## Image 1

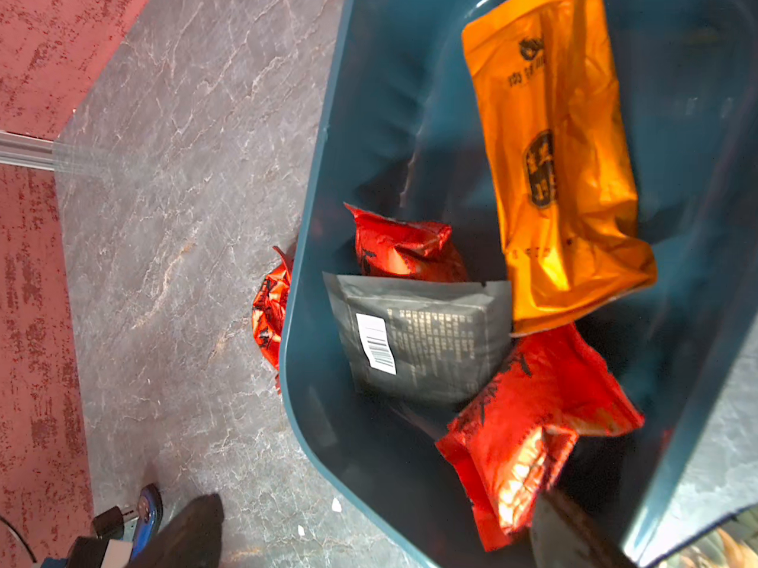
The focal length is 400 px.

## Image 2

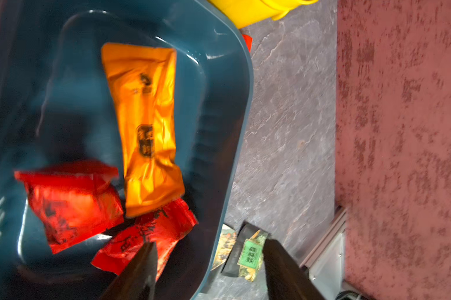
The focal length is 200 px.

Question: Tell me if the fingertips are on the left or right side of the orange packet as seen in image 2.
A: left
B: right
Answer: B

